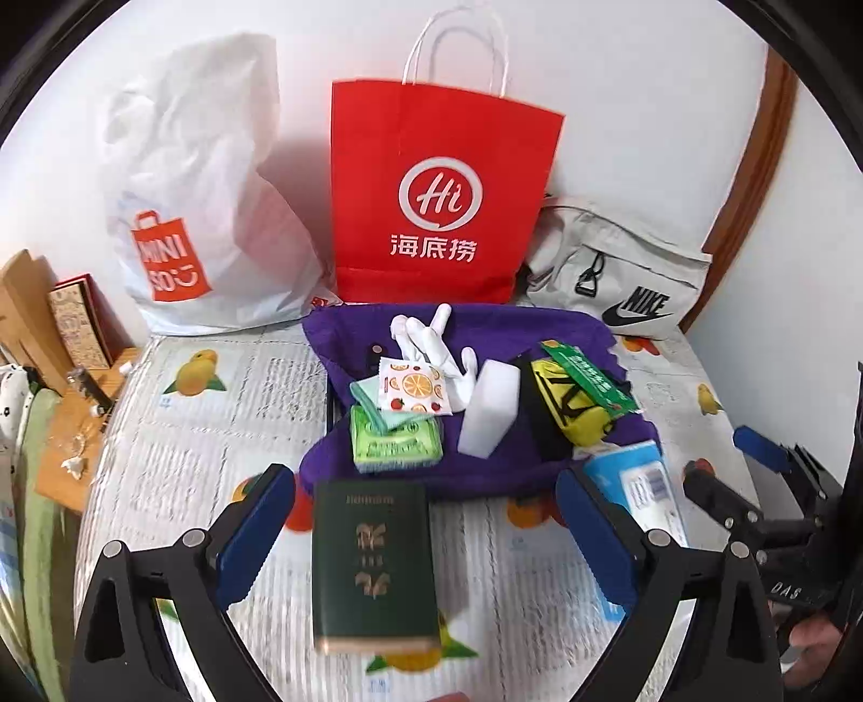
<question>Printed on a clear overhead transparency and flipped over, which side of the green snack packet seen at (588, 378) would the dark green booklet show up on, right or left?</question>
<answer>Right.</answer>
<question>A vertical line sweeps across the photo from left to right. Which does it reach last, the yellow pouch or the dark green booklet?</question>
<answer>The yellow pouch.</answer>
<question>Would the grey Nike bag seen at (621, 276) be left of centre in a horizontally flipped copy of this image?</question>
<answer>Yes.</answer>
